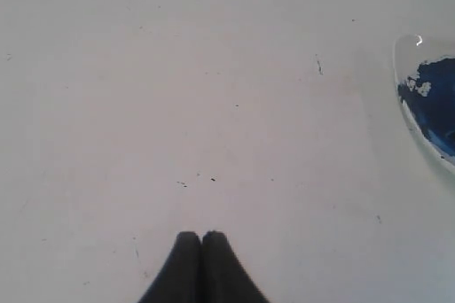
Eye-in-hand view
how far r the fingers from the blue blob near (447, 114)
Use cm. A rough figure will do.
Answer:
about 35 centimetres
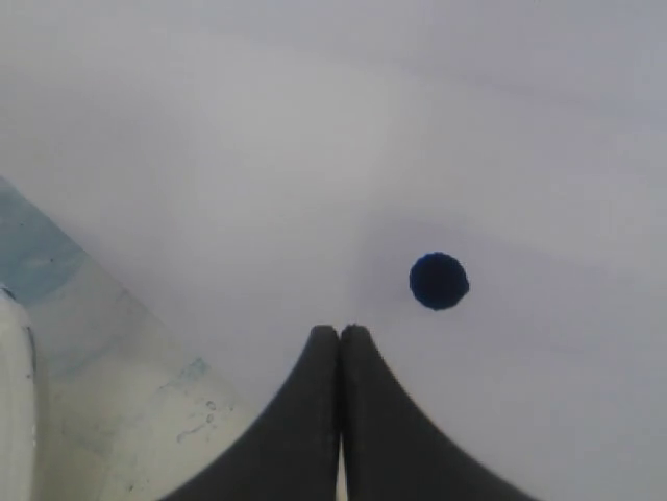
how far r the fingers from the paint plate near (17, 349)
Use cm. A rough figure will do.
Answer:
about 8 centimetres
